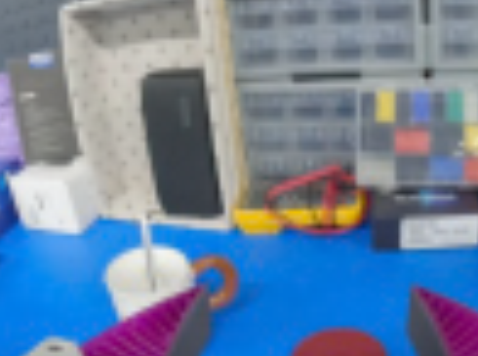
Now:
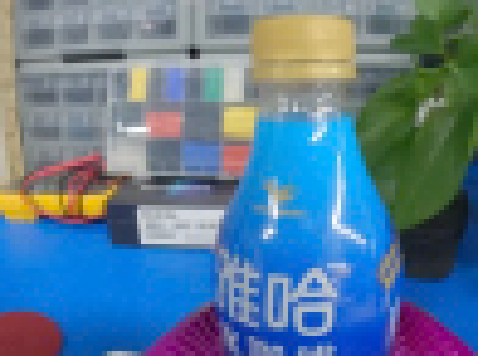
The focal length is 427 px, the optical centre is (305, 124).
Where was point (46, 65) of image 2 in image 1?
[273, 84]
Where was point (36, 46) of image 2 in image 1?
[258, 65]
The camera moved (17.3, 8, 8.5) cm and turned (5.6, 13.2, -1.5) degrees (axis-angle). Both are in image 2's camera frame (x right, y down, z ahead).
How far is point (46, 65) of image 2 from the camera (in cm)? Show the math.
Same point in image 1: (273, 84)
Lens distortion: too large to triangulate
Depth by eye ≈ 50.7 cm
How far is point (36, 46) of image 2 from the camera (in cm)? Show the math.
Same point in image 1: (258, 65)
Lens distortion: too large to triangulate
Depth by eye ≈ 50.3 cm
